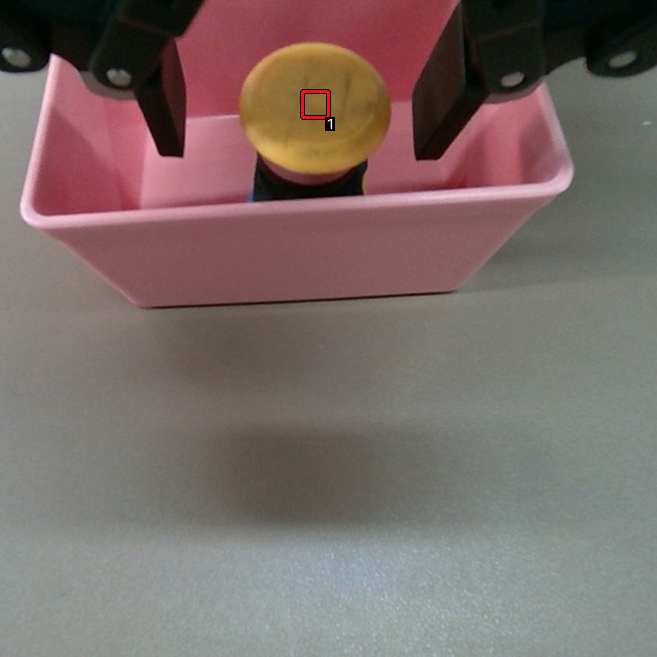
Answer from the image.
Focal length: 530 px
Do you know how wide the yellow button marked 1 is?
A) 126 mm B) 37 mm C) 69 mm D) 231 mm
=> B
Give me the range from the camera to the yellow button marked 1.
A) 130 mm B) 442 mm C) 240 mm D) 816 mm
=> A
